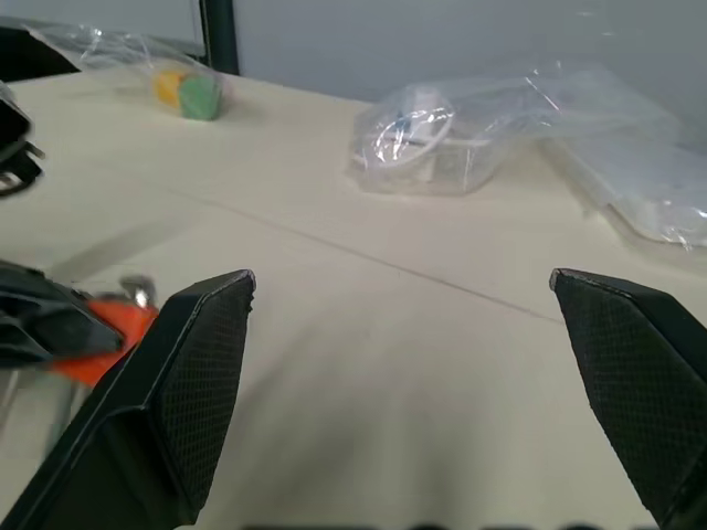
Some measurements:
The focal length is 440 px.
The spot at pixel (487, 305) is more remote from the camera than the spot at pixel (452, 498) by 11 centimetres.
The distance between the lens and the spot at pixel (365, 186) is 41 centimetres.
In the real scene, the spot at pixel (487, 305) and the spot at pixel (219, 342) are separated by 22 centimetres, point to point.
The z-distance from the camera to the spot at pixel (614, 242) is 36 centimetres.
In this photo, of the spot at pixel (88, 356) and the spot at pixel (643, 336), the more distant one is the spot at pixel (88, 356).
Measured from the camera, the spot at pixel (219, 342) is 8 centimetres away.
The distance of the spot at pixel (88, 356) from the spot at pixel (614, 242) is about 38 centimetres.
